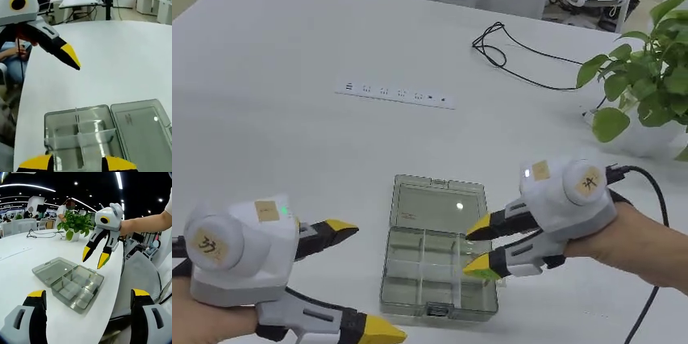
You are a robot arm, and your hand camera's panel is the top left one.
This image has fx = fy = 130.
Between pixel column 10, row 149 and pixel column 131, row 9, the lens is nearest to pixel column 10, row 149.
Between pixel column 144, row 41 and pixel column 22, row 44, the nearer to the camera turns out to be pixel column 144, row 41.
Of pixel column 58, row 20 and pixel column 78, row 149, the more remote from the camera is pixel column 58, row 20.
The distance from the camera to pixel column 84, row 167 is 194 mm.
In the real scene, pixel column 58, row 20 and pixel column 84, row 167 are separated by 2662 mm, point to point.
